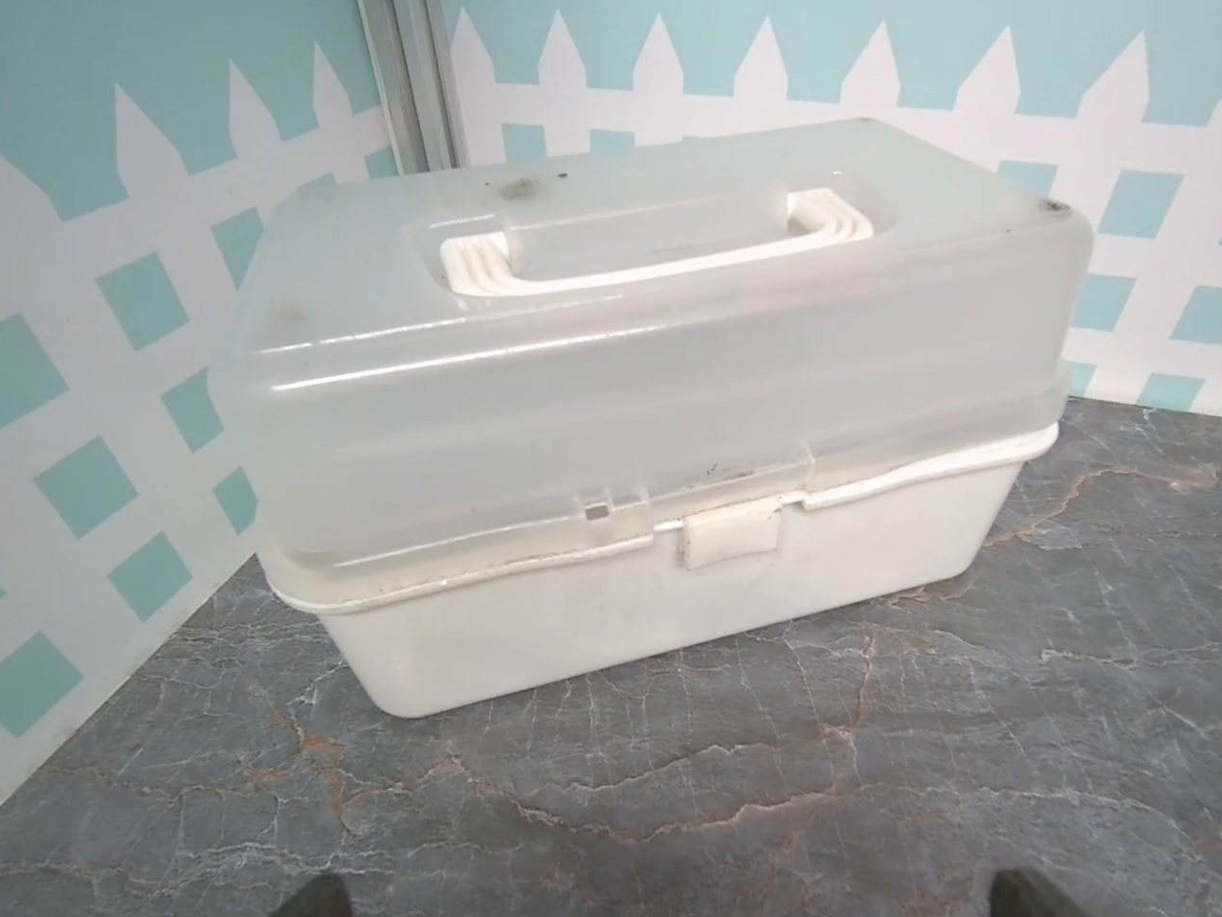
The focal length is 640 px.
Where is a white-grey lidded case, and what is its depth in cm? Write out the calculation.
Location: (632, 393)
Edge pixels: (252, 483), (1088, 263)
Size in the image = sqrt((1088 - 252)^2 + (483 - 263)^2) = 864 px
Real size: about 23.7 cm
Depth = focal length * real size / size in the image = 640 * 23.7 / 864 = 17.6 cm
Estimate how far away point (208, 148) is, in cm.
29.2
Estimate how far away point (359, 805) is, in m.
0.205
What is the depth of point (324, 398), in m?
0.147
